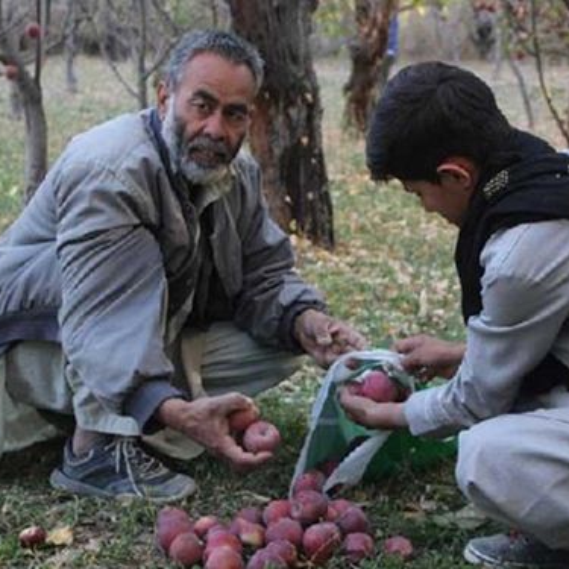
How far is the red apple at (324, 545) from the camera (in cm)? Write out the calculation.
Endpoints: (322, 521), (322, 562)
True span ~ 9.8 cm
Span in the image = 562 - 521 = 41 px
Focal length ~ 1290 px
Depth = focal length * true span / span in the image = 1290 * 9.8 / 41 = 308.3 cm
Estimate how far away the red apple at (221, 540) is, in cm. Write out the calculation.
Endpoints: (205, 544), (241, 544)
True span ~ 8.8 cm
Span in the image = 241 - 205 = 36 px
Depth = focal length * true span / span in the image = 1290 * 8.8 / 36 = 315.3 cm
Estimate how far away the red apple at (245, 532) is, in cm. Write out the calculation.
Endpoints: (231, 526), (264, 539)
True span ~ 8.7 cm
Span in the image = sqrt((264 - 231)**2 + (539 - 526)**2) = 35 px
Depth = focal length * true span / span in the image = 1290 * 8.7 / 35 = 320.7 cm
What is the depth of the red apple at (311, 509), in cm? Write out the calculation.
Endpoints: (291, 507), (327, 507)
True span ~ 9.1 cm
Span in the image = 327 - 291 = 36 px
Depth = focal length * true span / span in the image = 1290 * 9.1 / 36 = 326.1 cm
